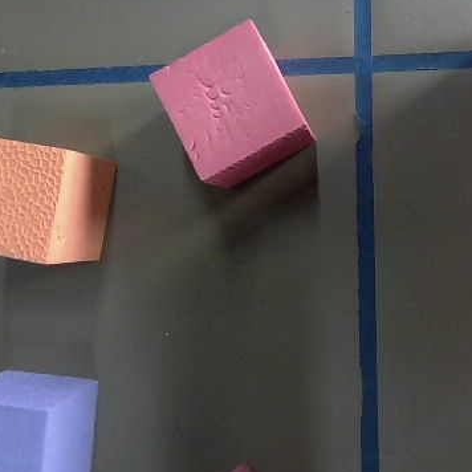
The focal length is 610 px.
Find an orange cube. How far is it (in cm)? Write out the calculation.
Pixel: (32, 203)
Edges: (17, 257), (39, 144)
Size in pixels = √((39 − 17)² + (257 − 144)²) = 115 px
Real size ≈ 5.9 cm
Distance = focal length × real size ÷ size in pixels = 610 × 5.9 ÷ 115 = 31.3 cm
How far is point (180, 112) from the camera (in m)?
0.310
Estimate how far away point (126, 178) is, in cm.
37.1
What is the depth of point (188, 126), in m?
0.309
